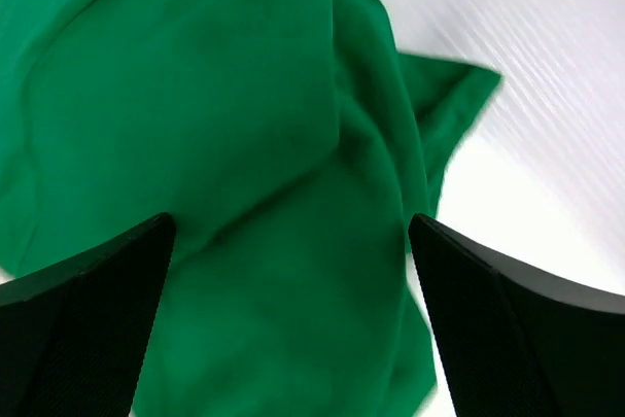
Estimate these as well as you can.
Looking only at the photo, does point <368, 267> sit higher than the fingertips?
No.

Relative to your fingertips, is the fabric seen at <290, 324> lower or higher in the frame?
Lower.

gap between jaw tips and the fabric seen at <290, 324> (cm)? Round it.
4 cm.

